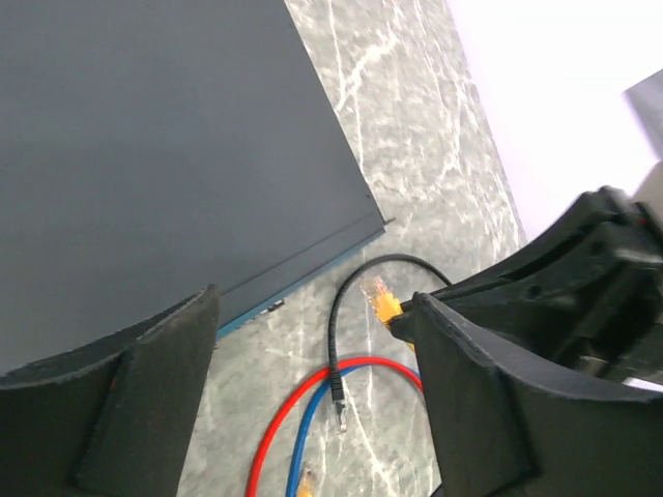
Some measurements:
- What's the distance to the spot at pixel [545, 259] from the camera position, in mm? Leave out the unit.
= 195
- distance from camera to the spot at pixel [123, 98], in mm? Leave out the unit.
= 218
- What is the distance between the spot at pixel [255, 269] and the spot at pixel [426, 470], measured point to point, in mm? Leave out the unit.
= 269
